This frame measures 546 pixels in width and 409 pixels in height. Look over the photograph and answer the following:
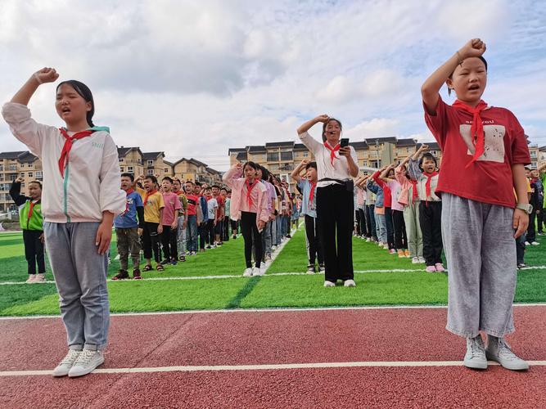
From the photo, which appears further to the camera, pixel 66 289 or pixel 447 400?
pixel 66 289

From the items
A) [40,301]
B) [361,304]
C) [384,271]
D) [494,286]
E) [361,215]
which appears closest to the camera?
[494,286]

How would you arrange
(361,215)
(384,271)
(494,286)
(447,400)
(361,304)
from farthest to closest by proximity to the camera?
(361,215), (384,271), (361,304), (494,286), (447,400)

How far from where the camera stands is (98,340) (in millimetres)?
3098

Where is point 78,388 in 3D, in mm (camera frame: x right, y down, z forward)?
(-1286, 1218, 2719)

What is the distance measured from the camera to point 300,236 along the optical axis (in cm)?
1948

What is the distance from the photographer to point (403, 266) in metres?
7.90

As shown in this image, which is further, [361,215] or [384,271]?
[361,215]

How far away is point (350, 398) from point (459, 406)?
0.59m

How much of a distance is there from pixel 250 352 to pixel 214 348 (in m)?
0.34

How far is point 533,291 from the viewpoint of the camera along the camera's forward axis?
16.8 feet

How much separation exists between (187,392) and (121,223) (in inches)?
240

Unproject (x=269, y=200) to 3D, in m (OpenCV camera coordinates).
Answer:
(-0.07, -0.09, 8.22)

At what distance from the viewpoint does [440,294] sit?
5.21m

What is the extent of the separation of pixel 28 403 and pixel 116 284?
477 centimetres

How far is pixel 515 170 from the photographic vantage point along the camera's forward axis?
2.97 meters

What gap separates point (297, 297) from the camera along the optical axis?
529 centimetres

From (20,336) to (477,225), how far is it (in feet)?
14.1

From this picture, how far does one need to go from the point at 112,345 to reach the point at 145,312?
3.94ft

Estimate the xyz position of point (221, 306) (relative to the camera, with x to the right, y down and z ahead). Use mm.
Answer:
(-622, 1230, 4973)

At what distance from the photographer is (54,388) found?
108 inches

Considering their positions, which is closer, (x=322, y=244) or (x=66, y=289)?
(x=66, y=289)

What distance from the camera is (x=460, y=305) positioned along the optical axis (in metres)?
2.90
